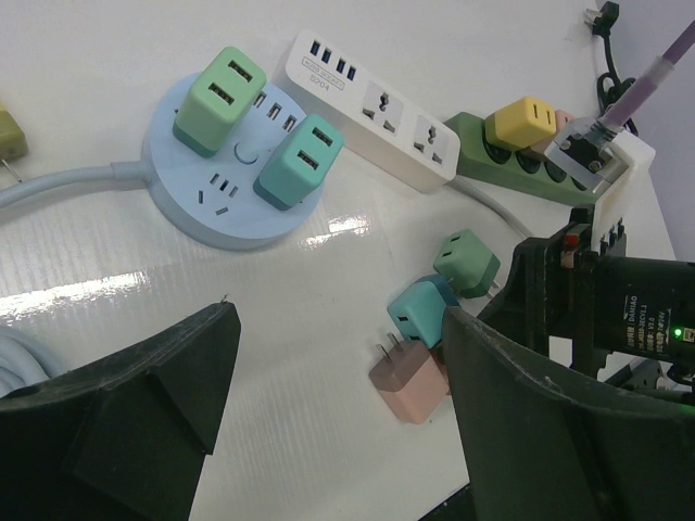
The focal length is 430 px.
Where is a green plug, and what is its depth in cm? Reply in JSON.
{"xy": [467, 263], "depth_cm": 34.2}
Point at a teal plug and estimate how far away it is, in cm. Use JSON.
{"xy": [295, 170], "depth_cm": 21.8}
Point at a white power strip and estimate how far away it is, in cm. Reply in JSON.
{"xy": [382, 125], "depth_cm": 31.5}
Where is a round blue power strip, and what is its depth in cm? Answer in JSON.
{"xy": [206, 195], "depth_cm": 23.7}
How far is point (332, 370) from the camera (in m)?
0.29
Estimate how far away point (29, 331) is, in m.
0.21
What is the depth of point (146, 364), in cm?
8.9
